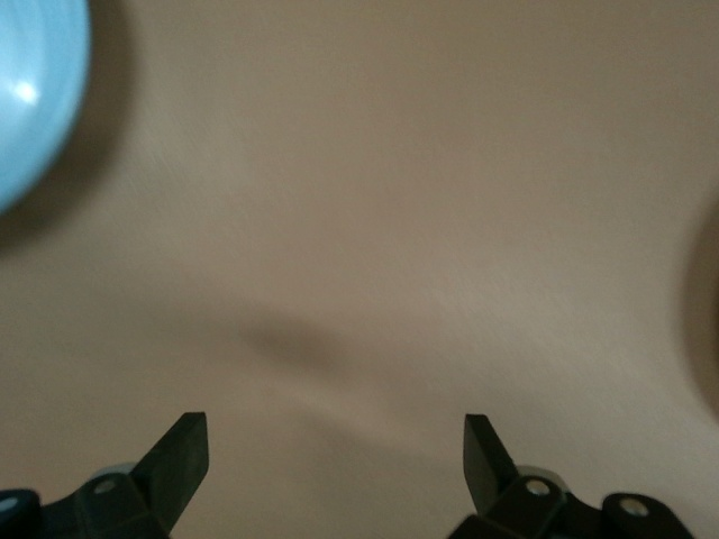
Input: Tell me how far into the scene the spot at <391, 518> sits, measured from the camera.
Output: About 23.7 centimetres from the camera.
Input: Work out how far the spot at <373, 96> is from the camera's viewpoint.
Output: I'd estimate 22.6 centimetres.
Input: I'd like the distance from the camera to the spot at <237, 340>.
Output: About 22.2 centimetres.
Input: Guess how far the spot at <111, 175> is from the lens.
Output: The depth is 21.1 centimetres.
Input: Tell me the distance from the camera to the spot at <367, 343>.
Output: About 23.1 centimetres from the camera.
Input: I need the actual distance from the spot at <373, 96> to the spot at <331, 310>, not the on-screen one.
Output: Roughly 11.4 centimetres in a straight line.
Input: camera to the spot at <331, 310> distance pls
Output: It's 22.7 centimetres away.
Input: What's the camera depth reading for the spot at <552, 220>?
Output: Its depth is about 24.1 centimetres.
